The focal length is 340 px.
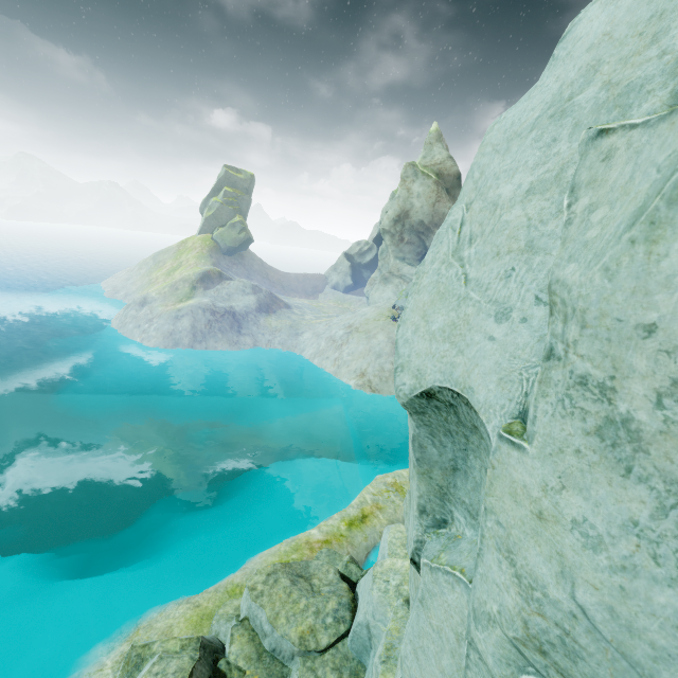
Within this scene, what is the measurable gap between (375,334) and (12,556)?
3359 cm

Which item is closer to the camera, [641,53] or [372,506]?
[641,53]

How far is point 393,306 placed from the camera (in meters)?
43.8

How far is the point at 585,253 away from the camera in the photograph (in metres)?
0.89

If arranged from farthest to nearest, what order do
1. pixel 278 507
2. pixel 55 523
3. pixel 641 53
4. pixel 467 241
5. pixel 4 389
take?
pixel 4 389, pixel 55 523, pixel 278 507, pixel 467 241, pixel 641 53

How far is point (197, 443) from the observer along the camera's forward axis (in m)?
30.9

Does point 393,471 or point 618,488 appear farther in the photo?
point 393,471

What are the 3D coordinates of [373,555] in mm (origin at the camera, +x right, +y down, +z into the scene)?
(1776, 11174, 17484)

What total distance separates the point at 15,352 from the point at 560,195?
2547 inches

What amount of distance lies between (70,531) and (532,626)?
30.3 m

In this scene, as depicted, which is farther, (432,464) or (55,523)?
(55,523)

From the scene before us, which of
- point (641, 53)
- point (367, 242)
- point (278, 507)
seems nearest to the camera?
point (641, 53)

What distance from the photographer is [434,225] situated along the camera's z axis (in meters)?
50.5

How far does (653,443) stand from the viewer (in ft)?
2.29

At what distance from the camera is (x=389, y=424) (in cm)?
3334

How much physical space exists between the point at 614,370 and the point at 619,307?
0.46ft

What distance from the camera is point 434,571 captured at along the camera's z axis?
1676 millimetres

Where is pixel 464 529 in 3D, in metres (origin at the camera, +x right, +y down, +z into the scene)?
(0.66, 1.00, 1.78)

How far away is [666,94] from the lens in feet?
3.43

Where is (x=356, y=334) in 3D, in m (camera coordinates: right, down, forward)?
(2.16, -0.59, 41.97)

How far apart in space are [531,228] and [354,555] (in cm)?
1909

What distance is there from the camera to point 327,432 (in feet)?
110

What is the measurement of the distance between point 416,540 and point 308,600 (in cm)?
1059
